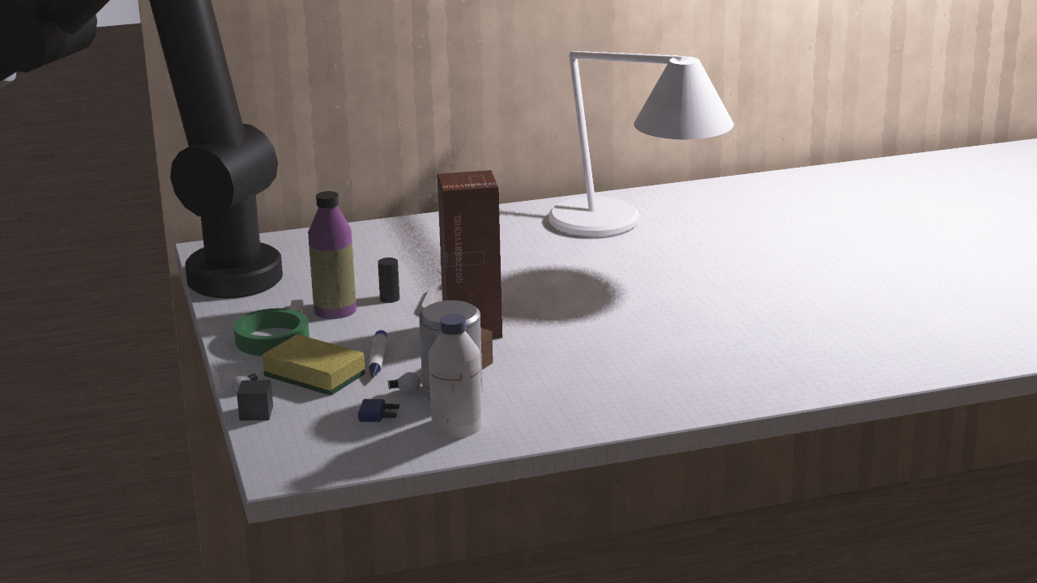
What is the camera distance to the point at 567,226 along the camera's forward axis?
252.4 centimetres

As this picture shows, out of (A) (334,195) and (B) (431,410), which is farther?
(A) (334,195)

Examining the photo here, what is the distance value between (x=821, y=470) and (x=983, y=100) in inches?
28.91

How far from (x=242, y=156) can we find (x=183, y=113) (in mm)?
98

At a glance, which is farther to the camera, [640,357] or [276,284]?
[276,284]

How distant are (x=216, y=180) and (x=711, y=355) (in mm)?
710

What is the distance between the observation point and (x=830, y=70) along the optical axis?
9.070ft

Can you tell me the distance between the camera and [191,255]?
239.4cm

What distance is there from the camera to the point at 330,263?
7.334 ft

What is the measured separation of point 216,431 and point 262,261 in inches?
17.54

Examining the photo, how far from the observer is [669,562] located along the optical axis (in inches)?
114.75

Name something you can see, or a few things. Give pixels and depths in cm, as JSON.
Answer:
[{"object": "bulb", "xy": [406, 382], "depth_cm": 205.0}, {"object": "box", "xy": [471, 244], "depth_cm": 214.2}]

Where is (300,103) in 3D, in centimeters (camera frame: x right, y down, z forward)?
(-33.0, -28.5, 253.0)

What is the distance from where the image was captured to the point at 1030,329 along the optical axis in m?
2.19

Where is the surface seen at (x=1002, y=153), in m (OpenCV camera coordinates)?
(0.821, -0.234, 2.832)

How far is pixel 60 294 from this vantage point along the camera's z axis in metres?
4.03

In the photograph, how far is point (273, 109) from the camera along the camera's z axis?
99.27 inches
